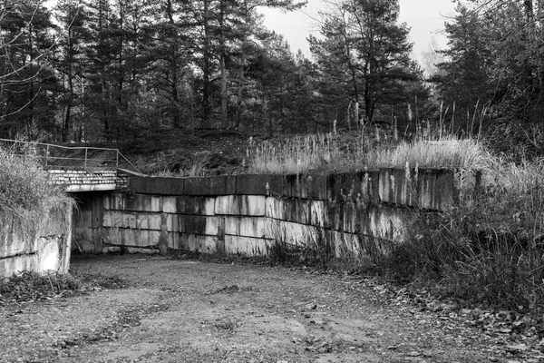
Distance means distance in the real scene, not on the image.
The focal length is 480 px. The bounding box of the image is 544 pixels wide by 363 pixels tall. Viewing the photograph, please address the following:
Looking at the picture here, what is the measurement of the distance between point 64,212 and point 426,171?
233 inches

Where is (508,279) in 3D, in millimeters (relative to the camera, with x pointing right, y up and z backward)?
(2405, -992, -4930)

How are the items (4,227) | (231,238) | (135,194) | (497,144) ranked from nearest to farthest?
(4,227) → (497,144) → (231,238) → (135,194)

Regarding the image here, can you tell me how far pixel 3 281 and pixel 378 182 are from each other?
18.3ft

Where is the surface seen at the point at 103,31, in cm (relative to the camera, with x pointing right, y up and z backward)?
(-828, 739, -2384)

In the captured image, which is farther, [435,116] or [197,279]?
[435,116]

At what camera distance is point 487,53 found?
58.3ft

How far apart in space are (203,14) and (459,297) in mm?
19197

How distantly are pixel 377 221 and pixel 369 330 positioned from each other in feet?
10.4

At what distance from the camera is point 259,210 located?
11352 millimetres

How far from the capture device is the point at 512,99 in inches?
389

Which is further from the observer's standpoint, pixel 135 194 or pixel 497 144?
pixel 135 194

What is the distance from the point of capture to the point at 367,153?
916 cm

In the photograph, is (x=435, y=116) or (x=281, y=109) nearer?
(x=435, y=116)

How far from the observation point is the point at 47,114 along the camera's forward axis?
24.6 meters

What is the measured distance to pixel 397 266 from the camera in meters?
6.74

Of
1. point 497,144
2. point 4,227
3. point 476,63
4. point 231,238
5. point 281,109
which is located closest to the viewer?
point 4,227

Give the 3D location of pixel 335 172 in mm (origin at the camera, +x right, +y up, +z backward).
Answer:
(1173, 160, -9016)

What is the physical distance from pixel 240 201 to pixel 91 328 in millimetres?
7355

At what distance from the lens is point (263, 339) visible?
429 centimetres

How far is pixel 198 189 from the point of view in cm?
1320

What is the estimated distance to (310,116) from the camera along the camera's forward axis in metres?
27.2

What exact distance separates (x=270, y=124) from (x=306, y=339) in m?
25.1
